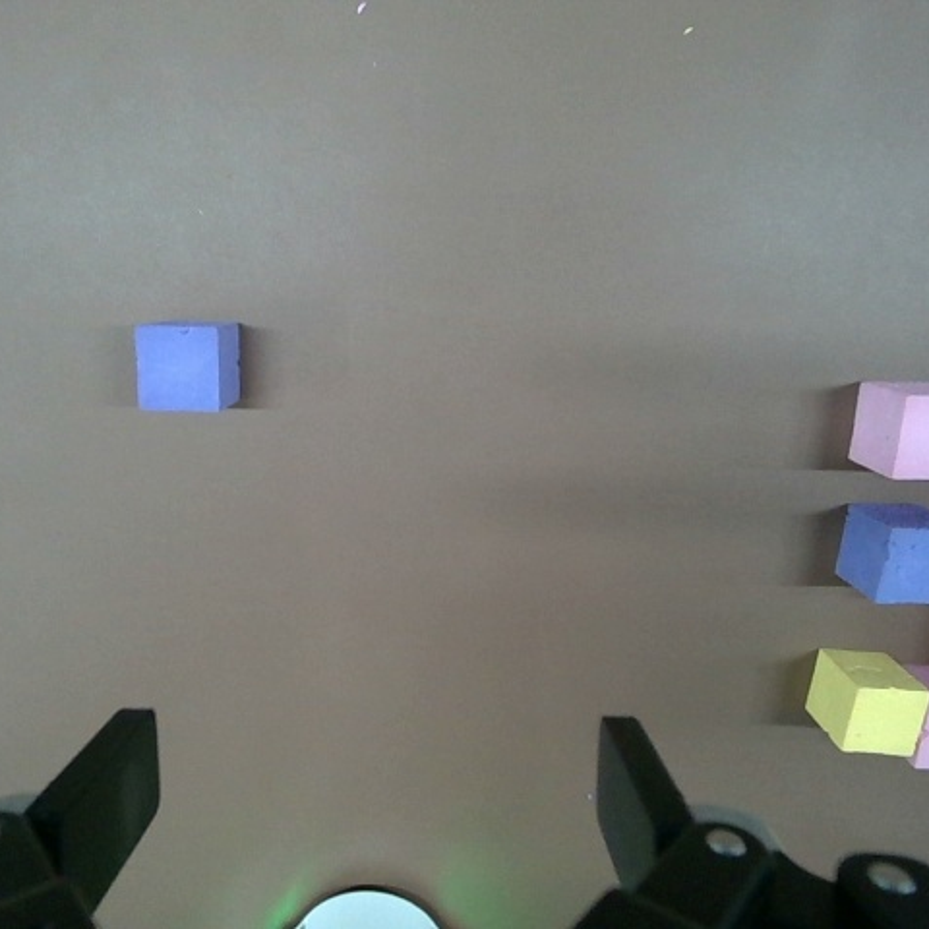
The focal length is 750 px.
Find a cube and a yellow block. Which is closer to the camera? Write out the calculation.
Cube: pixel (916, 426), depth: about 52.7 cm
Yellow block: pixel (866, 701), depth: about 58.4 cm
Depths: 52.7 < 58.4
Closer to the camera: cube
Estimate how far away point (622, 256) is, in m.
0.557
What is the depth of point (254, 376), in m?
0.583
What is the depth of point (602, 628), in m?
0.636
